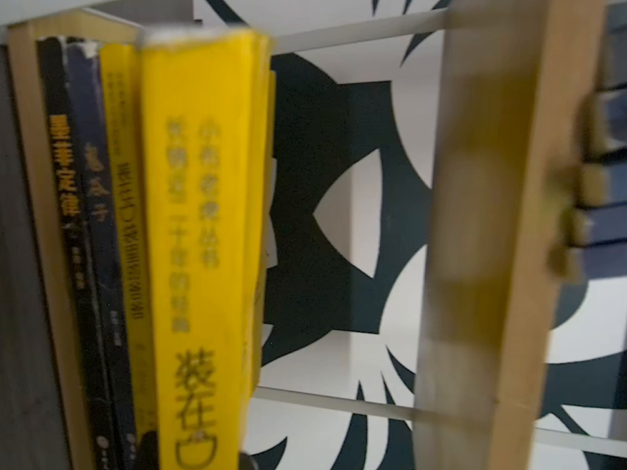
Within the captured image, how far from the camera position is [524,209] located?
0.130 meters

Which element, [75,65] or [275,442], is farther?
[275,442]

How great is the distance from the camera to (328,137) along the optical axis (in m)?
0.420

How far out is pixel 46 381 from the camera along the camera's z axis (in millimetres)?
198

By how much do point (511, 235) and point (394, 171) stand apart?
292 mm

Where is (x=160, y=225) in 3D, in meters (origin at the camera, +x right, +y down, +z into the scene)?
(-0.020, -0.001, 0.051)

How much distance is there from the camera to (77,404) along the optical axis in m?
0.177

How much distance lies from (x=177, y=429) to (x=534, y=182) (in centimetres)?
10.9

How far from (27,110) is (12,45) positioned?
0.022 m

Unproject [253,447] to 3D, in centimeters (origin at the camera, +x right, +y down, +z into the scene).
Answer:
(-7.6, 24.1, 50.6)

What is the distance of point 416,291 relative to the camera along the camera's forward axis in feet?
1.465

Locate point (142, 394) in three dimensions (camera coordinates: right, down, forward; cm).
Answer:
(-7.3, 6.4, 16.8)

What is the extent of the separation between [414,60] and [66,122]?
32.9 centimetres

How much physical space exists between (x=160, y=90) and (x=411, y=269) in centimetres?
41.3

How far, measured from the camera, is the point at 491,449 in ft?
0.490

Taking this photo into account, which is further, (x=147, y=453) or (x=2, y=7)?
(x=2, y=7)

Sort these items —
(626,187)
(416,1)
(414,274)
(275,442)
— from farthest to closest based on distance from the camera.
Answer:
(275,442)
(414,274)
(416,1)
(626,187)

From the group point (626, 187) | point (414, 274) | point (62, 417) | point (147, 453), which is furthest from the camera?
point (414, 274)

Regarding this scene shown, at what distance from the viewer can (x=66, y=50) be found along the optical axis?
13.5 cm

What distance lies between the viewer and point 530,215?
130 millimetres

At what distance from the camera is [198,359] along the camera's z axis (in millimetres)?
59

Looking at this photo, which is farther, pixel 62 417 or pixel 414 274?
pixel 414 274

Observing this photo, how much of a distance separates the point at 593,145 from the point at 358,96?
1.008 feet
